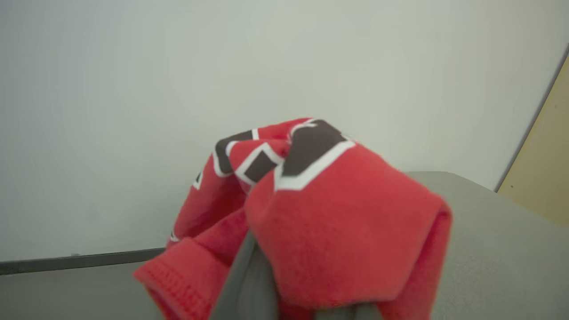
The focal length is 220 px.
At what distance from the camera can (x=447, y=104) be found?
735mm

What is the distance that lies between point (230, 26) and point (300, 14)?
163mm

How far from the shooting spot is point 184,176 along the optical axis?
0.624m

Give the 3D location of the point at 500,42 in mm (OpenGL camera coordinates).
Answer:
(722, 392, -702)

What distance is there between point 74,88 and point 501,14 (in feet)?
3.922

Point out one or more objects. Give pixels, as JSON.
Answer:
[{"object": "garment", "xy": [333, 213]}]

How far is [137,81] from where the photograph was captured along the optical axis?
47.7 centimetres

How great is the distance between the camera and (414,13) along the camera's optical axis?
58.1 centimetres

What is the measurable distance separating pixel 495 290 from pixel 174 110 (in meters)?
0.714

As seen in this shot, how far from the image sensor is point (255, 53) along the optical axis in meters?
0.519

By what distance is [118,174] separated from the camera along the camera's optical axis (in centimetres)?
56.5

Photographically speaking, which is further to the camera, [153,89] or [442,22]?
[442,22]

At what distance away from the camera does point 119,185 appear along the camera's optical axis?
22.88 inches

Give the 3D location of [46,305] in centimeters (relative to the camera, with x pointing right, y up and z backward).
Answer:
(-53.5, -32.6, -44.9)

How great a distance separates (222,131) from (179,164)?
151 millimetres

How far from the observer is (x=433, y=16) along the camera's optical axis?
0.601m

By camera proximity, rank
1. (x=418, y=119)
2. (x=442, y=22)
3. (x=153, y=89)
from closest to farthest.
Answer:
(x=153, y=89) → (x=442, y=22) → (x=418, y=119)

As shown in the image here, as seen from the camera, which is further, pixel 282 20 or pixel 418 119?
pixel 418 119
